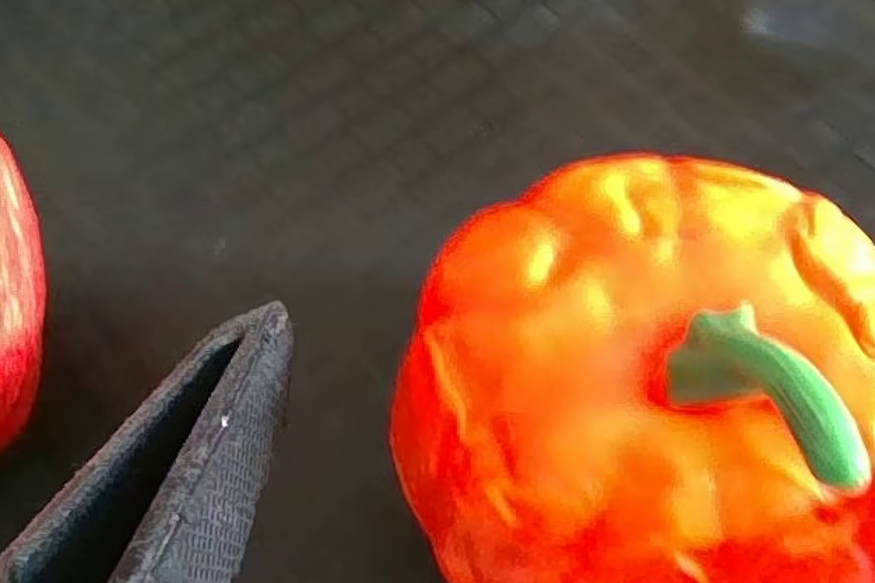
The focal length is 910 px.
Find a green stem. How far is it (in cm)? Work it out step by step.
Position in the image: (724, 364)
Edge pixels: (684, 341), (859, 431)
Size in pixels = sqrt((859 - 684)^2 + (431 - 341)^2) = 197 px
Physical size: about 2.2 cm
Distance from the camera = focal length * physical size / size in pixels = 910 * 2.2 / 197 = 10.2 cm
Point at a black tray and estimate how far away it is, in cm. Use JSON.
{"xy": [297, 45], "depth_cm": 20.5}
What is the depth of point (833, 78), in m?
0.199
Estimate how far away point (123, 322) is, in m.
0.177
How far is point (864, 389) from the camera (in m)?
0.110
